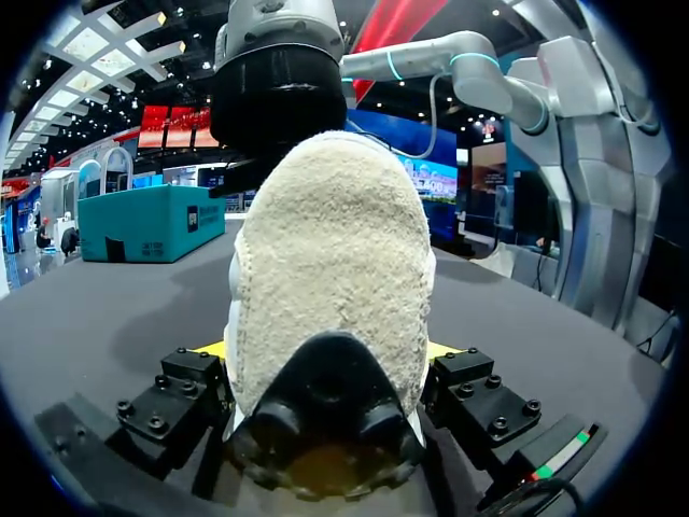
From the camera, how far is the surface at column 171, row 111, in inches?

146.1 in

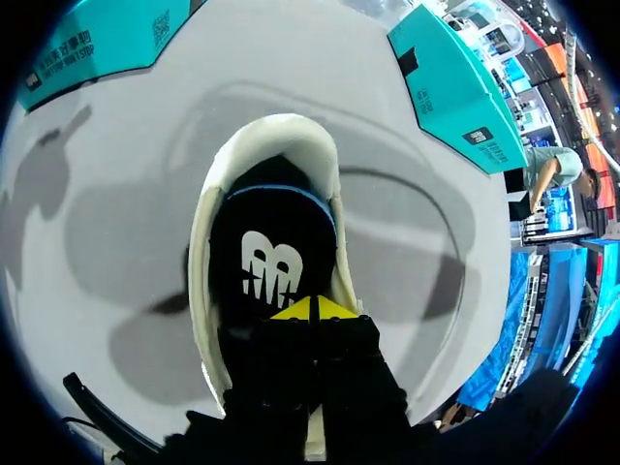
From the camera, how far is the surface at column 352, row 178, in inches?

8.4 in

